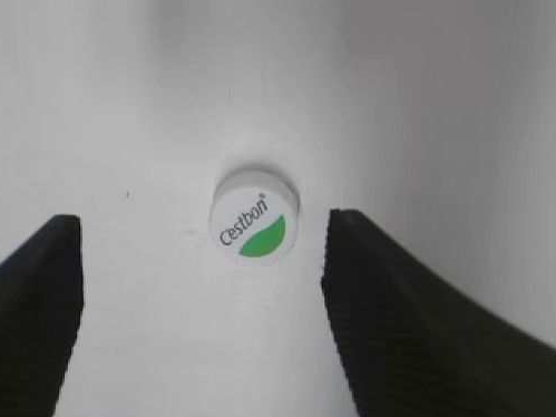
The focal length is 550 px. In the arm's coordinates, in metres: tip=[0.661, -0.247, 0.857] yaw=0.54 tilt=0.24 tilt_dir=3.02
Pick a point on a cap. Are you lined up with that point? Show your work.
Cap: at (254, 215)
Where the gripper would land: (241, 152)
Gap right in the image ≈ 0.006 m
Gap up in the image ≈ -0.019 m
Image right, in the arm's axes = (cos(yaw), sin(yaw)) = (cos(0.54), sin(0.54)) = (0.858, 0.514)
Image up, in the arm's axes = (-sin(yaw), cos(yaw)) = (-0.514, 0.858)
Move = gap right × image right + gap up × image up = 0.006 × (0.858, 0.514) + (-0.019) × (-0.514, 0.858) = (0.015, -0.013) m
New position = tip + move = (0.661, -0.247) + (0.015, -0.013) = (0.676, -0.260) m
Distance to move = √(0.015² + (-0.013)²) = 0.01985 m
Lined up (within 0.02 m)? 0.01985 < 0.02, so yes
